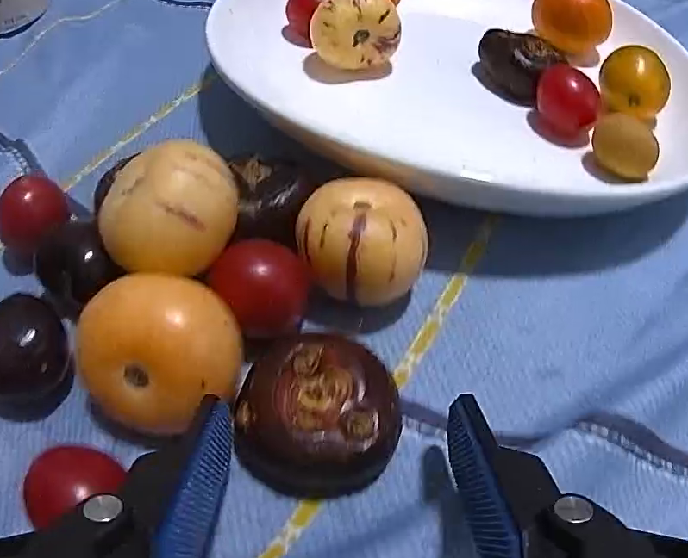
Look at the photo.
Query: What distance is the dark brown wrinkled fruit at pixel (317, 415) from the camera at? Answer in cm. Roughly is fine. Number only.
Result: 12
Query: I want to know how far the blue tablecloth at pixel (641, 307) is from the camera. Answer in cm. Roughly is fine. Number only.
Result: 17
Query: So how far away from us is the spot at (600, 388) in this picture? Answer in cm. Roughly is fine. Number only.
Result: 15
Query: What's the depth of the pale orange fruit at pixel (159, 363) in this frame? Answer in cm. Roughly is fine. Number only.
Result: 12
